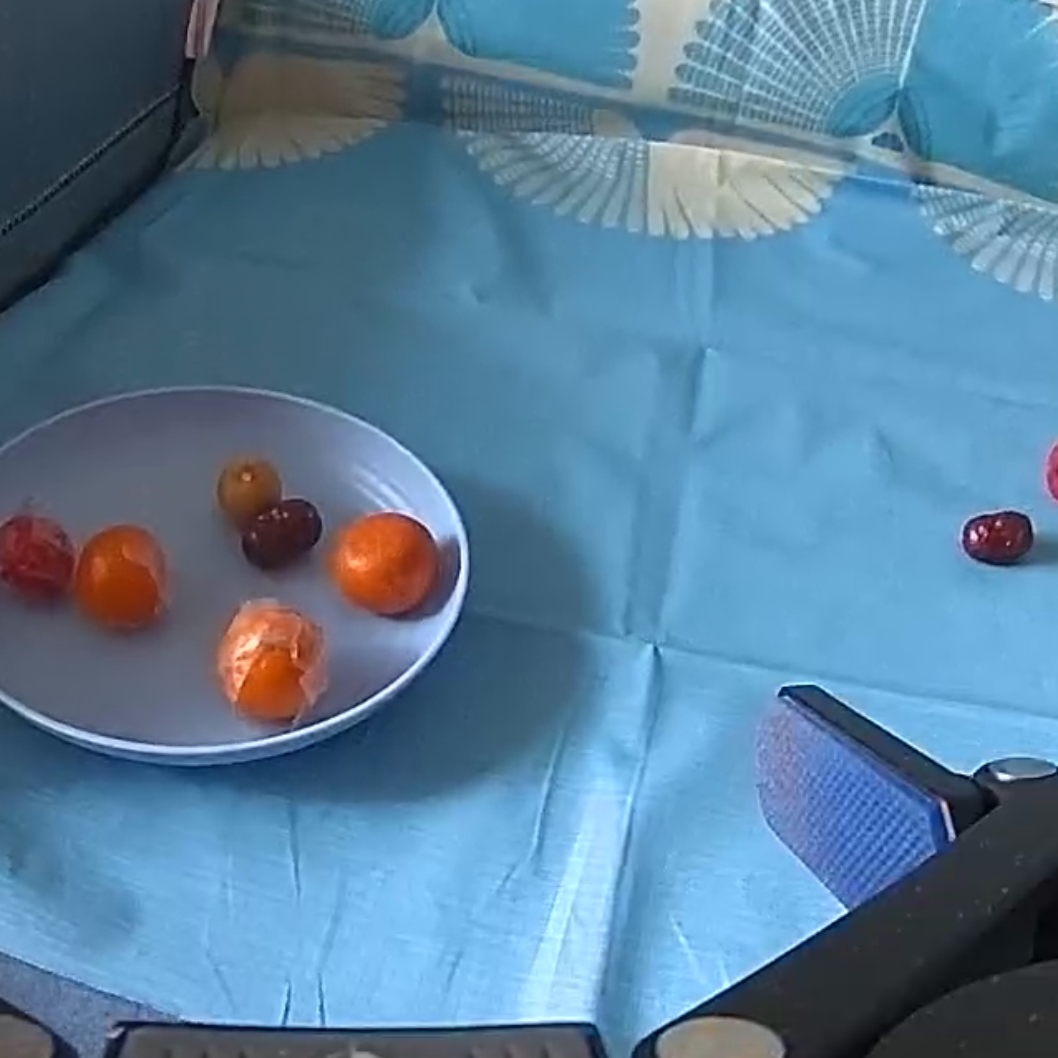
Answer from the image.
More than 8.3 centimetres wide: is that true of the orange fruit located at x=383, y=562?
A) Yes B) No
B
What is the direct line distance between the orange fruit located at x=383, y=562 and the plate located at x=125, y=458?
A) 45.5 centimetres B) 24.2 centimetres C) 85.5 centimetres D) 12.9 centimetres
D
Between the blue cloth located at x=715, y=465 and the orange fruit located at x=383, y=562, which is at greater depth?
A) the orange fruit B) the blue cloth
B
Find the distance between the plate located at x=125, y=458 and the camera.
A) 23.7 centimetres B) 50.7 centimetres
B
